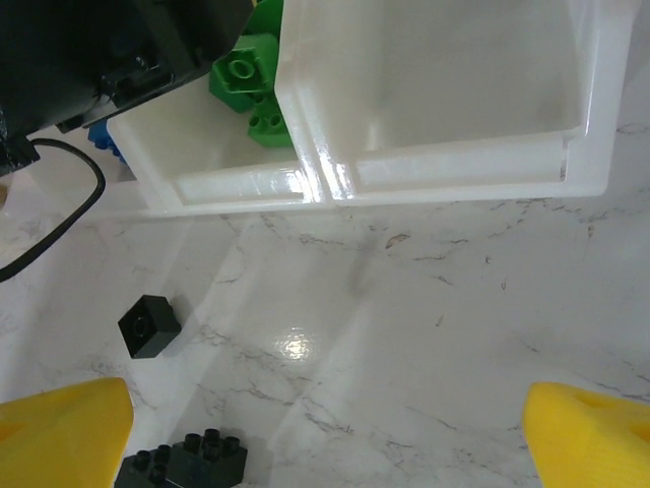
> Is the gripper going to be short of the two-stud black lego located at 149,325 even after moving 30 cm in the direction it points? (yes/no)
no
> What distance is the green lego located at 247,71 from the camera at? [centimetres] Just the number.
23.4
> Do we move right or left to line up with the two-stud black lego located at 149,325?
left
> Which direction, left or right, aligns the end effector with the green lego located at 247,71?
left
